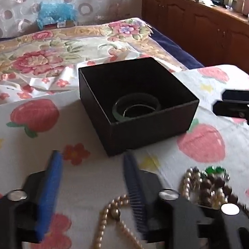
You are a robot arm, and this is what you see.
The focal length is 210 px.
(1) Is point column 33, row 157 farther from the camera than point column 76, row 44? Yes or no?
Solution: No
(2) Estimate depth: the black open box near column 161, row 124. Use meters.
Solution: 0.257 meters
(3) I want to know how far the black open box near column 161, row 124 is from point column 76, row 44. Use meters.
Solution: 1.067 meters
